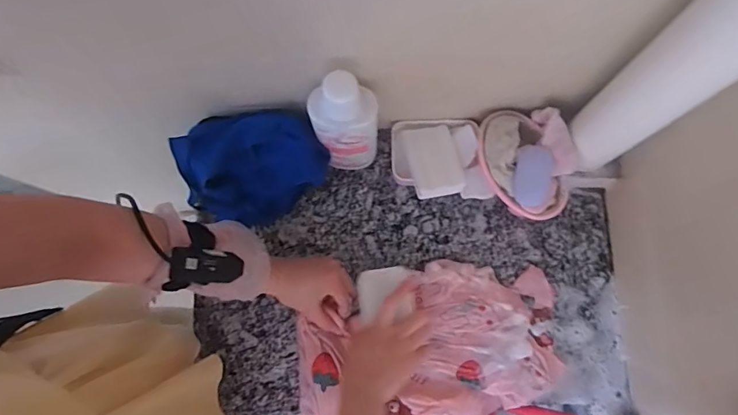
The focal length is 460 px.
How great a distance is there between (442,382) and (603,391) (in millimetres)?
224

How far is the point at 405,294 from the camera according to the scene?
0.588 m

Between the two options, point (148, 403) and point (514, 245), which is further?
point (514, 245)

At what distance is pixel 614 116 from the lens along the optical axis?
501mm

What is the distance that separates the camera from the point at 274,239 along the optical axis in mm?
659

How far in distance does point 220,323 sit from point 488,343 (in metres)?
0.368

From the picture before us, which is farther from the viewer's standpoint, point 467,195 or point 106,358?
point 467,195

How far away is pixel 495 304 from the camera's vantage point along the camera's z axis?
0.616 m

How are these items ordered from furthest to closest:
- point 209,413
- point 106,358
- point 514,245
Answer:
point 514,245
point 209,413
point 106,358

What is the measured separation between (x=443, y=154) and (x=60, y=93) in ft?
1.551

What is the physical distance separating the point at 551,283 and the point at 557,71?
11.44 inches

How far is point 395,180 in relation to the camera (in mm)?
672

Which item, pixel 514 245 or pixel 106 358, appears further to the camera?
pixel 514 245

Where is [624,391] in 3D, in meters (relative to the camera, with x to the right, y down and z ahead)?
(0.351, 0.252, 0.603)

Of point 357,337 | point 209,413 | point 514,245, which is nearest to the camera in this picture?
point 209,413

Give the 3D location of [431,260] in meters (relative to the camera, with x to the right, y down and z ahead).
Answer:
(0.089, 0.076, 0.647)

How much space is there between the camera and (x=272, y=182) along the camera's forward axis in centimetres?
60.4

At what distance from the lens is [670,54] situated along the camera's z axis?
40.2cm

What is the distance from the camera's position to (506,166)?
591mm

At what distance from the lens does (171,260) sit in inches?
17.86

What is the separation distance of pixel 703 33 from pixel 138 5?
45.9cm

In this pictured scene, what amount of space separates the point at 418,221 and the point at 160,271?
34.2 cm

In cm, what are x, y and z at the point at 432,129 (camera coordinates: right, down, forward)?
(9.2, -11.2, 65.6)
